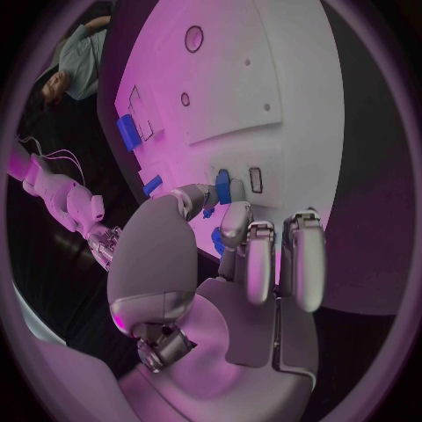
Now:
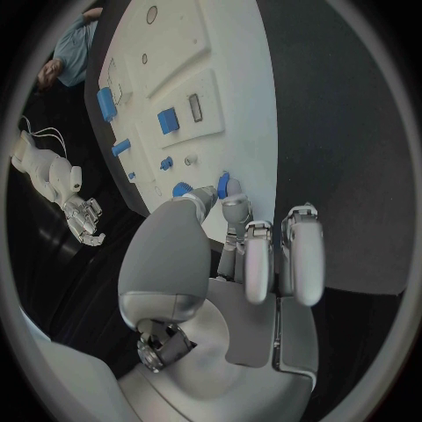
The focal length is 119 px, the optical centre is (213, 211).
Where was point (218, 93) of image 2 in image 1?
[282, 173]
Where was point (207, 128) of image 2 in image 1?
[265, 201]
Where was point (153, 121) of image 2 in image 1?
[195, 170]
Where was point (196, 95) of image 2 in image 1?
[259, 169]
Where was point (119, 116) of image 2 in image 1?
[144, 146]
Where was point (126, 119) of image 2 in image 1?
[154, 152]
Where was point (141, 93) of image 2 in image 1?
[177, 134]
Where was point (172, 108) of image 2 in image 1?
[226, 170]
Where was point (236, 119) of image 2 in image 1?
[295, 199]
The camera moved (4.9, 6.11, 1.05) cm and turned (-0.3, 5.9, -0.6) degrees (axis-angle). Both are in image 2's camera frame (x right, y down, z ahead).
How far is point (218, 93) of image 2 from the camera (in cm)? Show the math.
Match in image 1: (282, 173)
Lens distortion: too large to triangulate
Depth by eye ≈ 9.2 cm
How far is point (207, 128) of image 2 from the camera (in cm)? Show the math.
Match in image 1: (265, 201)
Lens distortion: too large to triangulate
Depth by eye ≈ 11.3 cm
